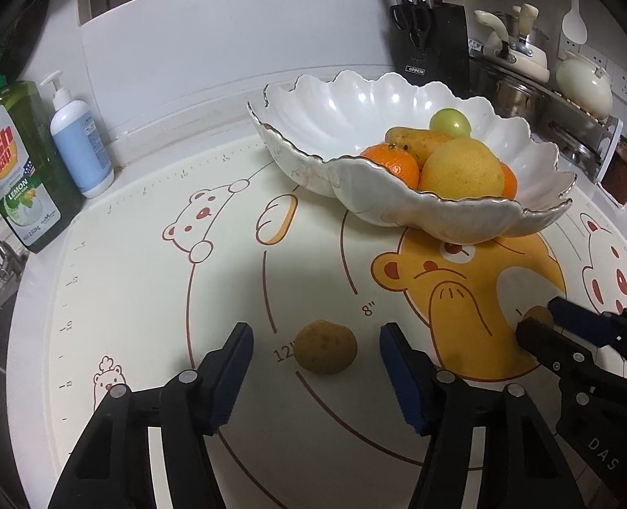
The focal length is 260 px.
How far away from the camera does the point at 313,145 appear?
23.1 centimetres

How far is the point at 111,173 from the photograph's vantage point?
254 mm

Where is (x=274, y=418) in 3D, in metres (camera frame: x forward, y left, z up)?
(0.100, 0.018, -0.075)

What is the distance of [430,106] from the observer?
0.867ft

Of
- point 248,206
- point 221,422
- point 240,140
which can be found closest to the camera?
point 221,422

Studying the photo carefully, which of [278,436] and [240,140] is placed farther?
[240,140]

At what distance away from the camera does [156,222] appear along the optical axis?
193 mm

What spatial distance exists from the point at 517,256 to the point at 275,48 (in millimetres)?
414

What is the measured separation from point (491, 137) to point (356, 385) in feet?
0.973

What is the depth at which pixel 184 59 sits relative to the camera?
24.6cm

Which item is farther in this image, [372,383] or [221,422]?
[372,383]

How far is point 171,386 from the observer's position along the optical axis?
64 millimetres

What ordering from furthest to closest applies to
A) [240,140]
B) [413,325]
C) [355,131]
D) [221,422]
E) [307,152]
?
[240,140]
[355,131]
[307,152]
[413,325]
[221,422]

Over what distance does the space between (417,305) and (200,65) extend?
0.395m

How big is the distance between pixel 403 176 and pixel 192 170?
0.215 m

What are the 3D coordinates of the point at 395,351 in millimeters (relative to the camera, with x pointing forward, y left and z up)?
(90, -32, -37)

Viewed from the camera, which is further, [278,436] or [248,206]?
[248,206]

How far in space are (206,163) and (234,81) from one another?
171mm

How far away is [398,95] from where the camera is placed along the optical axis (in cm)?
26.9

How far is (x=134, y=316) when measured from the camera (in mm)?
134

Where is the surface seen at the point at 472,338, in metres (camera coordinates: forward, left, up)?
(0.118, -0.089, -0.047)

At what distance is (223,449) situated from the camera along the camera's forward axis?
0.088 meters

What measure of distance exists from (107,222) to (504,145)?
0.437 metres
